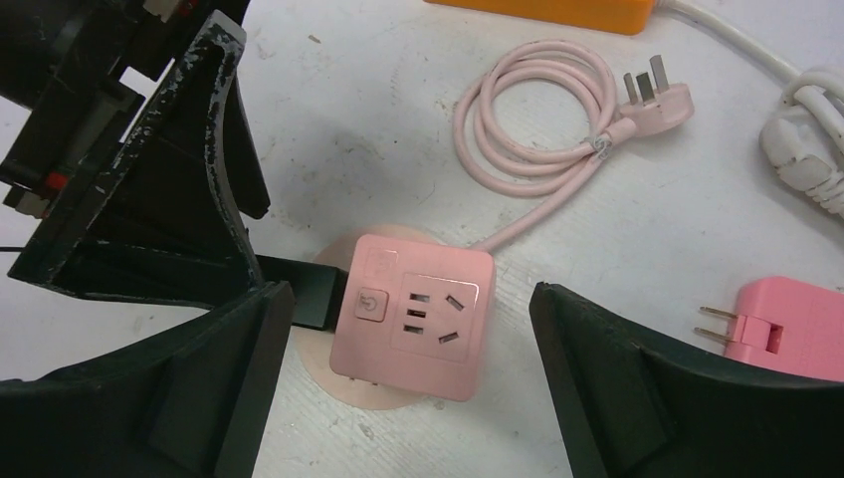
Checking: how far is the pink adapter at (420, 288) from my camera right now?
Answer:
The distance from the camera to the pink adapter at (420, 288) is 17.4 centimetres.
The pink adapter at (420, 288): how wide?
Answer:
The width across the pink adapter at (420, 288) works out to 5.8 centimetres.
